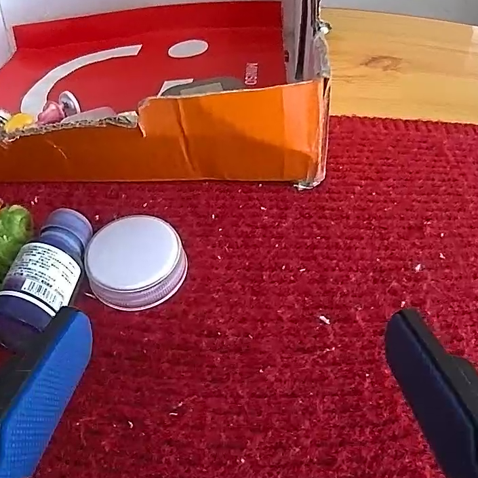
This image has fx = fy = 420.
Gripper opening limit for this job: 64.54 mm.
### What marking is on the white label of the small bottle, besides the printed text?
A barcode

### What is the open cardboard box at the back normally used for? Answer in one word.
Storage

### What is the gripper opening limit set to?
64.54 mm

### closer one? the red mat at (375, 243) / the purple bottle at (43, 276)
purple bottle

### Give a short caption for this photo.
Small containers beside an open cardboard box

